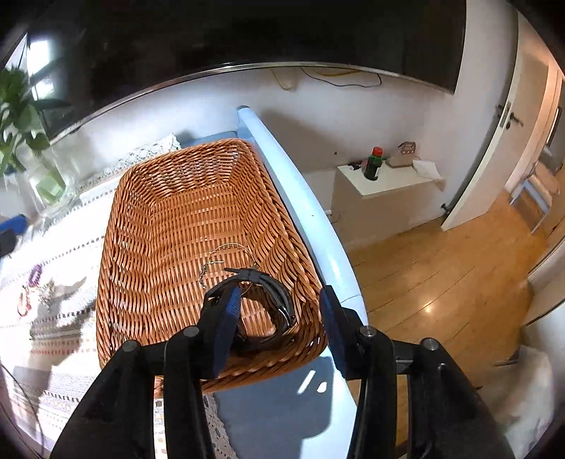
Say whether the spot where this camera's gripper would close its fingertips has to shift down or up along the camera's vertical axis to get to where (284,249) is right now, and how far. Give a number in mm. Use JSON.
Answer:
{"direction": "up", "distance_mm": 24}

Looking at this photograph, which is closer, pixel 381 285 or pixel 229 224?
pixel 229 224

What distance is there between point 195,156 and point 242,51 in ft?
0.60

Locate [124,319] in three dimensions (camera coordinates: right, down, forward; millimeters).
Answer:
(-144, 78, 149)

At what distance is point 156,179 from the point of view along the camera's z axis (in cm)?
27.3

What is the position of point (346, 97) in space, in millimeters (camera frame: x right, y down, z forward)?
(161, -340, 445)

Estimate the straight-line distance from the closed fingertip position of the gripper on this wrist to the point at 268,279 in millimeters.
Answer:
27

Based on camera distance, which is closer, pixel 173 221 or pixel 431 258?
pixel 173 221

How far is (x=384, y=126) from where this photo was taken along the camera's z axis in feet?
1.78

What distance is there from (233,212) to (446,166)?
3.486ft

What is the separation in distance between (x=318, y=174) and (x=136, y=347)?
24.72 inches

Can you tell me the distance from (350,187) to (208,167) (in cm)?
44.4

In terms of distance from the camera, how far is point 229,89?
36.2 cm

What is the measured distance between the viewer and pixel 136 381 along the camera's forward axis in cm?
4.9

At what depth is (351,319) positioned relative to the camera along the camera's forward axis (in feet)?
0.28

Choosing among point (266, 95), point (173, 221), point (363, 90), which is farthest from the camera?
point (363, 90)

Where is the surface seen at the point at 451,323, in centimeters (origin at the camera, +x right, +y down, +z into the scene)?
(92.4, 48.5, 84.0)

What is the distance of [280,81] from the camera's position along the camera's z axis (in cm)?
37.7

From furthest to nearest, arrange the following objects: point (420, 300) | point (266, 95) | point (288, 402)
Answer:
point (420, 300) > point (266, 95) > point (288, 402)

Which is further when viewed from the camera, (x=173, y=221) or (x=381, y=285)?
(x=381, y=285)

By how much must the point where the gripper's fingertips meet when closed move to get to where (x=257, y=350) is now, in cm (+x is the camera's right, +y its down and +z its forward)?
(-1.8, 4.5, 0.8)

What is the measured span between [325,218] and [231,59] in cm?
28.0

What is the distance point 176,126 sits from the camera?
1.249ft

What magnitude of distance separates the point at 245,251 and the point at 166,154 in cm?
18.4

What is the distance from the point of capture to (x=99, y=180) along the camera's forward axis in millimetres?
357

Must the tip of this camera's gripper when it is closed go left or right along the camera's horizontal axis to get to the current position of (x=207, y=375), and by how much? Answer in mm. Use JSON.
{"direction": "left", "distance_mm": 27}

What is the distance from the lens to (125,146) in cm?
36.1
